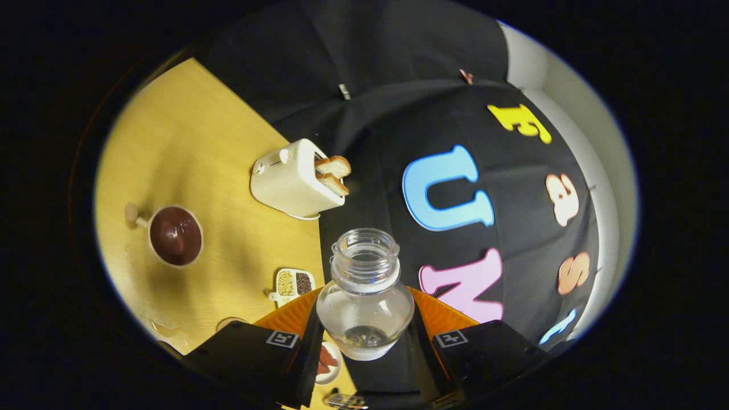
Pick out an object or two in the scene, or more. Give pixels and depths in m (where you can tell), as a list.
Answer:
- yellow table (188,142)
- cup (175,235)
- cream toaster (294,179): 0.348 m

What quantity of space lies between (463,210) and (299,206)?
51.2cm

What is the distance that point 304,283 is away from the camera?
0.465 metres

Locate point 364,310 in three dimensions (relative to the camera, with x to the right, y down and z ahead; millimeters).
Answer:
(-2, 64, 93)

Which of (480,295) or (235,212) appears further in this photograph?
(480,295)

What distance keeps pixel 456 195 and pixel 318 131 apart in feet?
2.649

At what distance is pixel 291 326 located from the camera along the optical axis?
0.260ft

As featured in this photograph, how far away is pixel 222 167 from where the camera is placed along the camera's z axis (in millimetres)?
307

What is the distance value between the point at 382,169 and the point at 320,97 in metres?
0.653

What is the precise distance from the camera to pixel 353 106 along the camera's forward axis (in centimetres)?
86.1

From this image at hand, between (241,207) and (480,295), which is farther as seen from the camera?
(480,295)

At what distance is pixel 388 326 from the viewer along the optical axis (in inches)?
3.54

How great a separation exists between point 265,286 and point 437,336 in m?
0.398

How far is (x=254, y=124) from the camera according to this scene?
432 millimetres

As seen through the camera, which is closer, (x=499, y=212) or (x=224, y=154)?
(x=224, y=154)

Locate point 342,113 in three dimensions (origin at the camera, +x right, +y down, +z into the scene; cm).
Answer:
(-14.5, -62.6, 88.0)

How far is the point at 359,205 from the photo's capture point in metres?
0.680

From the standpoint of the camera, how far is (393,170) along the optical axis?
0.687 meters
